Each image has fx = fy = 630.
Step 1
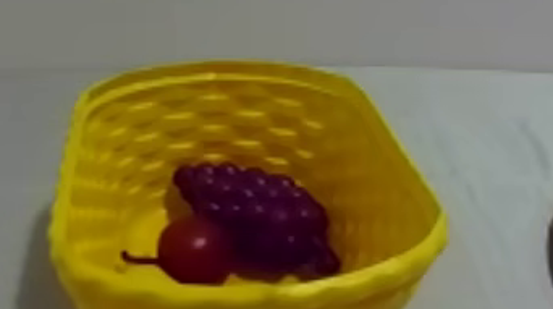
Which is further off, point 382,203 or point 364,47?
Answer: My answer is point 364,47.
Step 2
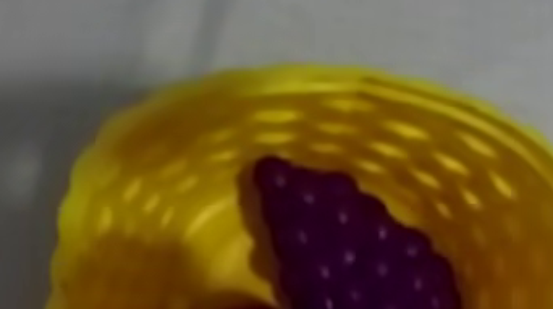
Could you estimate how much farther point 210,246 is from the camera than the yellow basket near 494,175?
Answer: Just about 4 cm.
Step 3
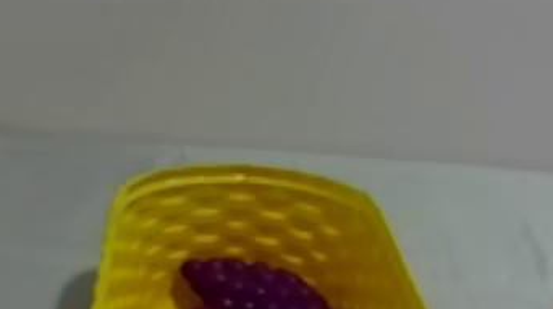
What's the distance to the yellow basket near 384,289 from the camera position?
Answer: Close to 41 cm.
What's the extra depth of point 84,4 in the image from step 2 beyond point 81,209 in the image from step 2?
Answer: 13 cm behind.
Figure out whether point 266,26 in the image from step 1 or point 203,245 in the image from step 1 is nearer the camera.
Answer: point 203,245 in the image from step 1
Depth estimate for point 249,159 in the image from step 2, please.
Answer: 28 cm.
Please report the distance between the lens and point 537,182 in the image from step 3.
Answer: Around 75 cm.
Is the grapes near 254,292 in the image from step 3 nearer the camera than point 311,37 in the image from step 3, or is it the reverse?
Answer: The grapes near 254,292 in the image from step 3 is closer to the camera.
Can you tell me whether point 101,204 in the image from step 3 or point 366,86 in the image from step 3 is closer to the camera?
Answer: I'd say point 101,204 in the image from step 3.
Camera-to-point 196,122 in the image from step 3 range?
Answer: Somewhere near 77 cm.
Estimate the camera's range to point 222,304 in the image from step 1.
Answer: 24 cm from the camera.
